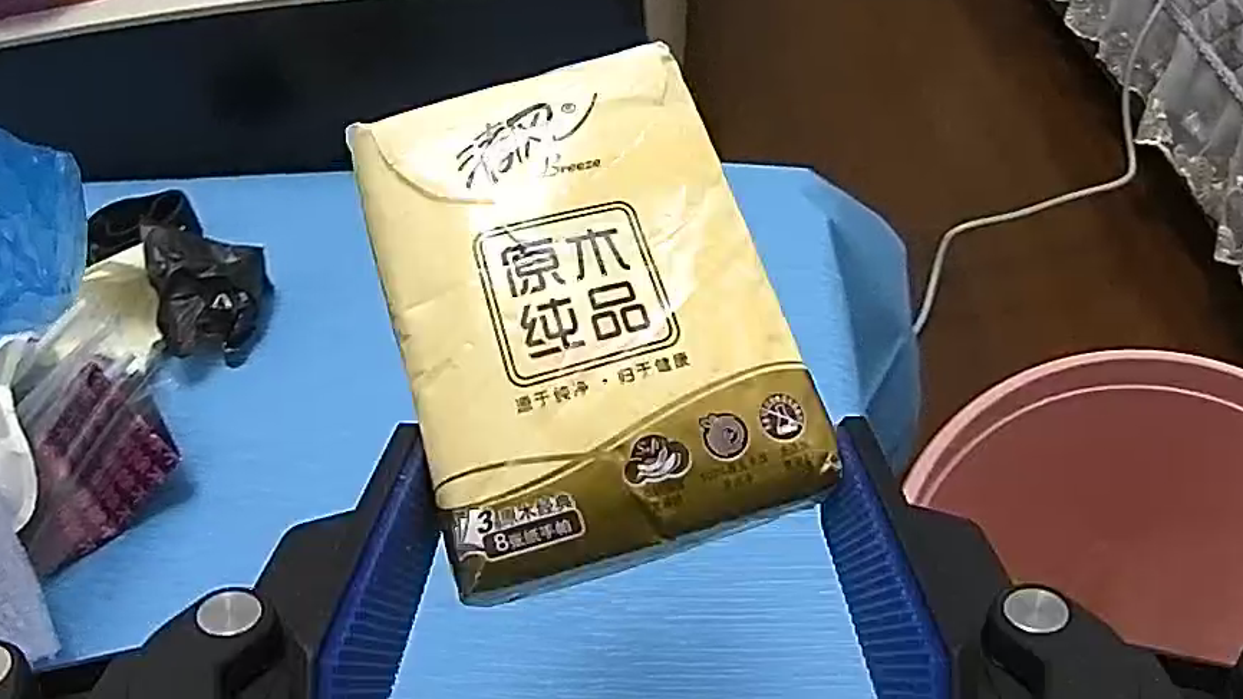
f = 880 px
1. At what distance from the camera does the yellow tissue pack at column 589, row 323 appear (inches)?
4.4in.
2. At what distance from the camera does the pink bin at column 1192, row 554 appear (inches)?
14.1in.
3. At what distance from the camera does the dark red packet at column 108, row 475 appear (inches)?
10.5in.
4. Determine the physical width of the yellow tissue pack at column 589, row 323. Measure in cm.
5.0cm.
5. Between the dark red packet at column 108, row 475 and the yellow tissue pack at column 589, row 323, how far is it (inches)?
9.8in.
